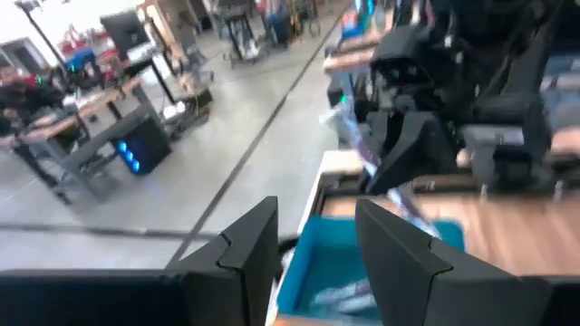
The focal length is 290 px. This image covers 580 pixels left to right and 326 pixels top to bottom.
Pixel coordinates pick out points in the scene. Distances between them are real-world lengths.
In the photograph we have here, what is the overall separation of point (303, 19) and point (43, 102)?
168.95 inches

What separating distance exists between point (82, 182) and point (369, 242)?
138.75 inches

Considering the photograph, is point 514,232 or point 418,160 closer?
point 418,160

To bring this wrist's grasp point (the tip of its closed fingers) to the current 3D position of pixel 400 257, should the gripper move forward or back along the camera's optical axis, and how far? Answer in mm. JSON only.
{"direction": "back", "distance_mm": 38}

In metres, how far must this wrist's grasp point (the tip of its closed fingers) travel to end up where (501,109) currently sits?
0.171

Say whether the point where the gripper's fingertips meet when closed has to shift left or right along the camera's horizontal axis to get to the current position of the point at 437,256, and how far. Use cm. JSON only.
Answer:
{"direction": "right", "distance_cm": 2.2}

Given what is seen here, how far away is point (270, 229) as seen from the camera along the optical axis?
8.4 centimetres

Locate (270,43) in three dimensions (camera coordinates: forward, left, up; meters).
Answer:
(5.779, 0.420, 2.402)

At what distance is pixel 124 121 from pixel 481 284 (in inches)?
145.66

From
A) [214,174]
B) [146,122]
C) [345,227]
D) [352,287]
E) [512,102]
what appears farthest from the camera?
[146,122]

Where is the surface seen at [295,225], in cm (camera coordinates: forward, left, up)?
(187.4, -2.6, -38.0)

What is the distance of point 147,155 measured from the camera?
3205mm

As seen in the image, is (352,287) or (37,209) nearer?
(352,287)

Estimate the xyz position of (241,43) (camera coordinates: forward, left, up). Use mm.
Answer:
(5530, 950, 2317)

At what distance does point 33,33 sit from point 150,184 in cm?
280.7

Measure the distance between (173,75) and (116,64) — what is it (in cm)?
130.2

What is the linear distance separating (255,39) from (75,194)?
398.7cm

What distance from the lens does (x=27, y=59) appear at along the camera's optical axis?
3.780 m

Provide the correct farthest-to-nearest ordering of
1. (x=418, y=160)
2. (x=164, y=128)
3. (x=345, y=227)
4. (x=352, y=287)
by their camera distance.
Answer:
(x=164, y=128) > (x=345, y=227) > (x=352, y=287) > (x=418, y=160)

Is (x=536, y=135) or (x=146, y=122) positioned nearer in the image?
(x=536, y=135)

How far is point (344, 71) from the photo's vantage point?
4.915 ft

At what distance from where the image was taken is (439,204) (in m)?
0.559

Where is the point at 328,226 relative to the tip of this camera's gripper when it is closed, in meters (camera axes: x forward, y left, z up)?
(0.427, -0.057, -0.093)

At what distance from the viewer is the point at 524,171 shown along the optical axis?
20.02 inches

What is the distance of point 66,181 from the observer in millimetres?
3123

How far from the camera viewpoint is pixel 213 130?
3.622 m

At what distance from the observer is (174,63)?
4995 millimetres
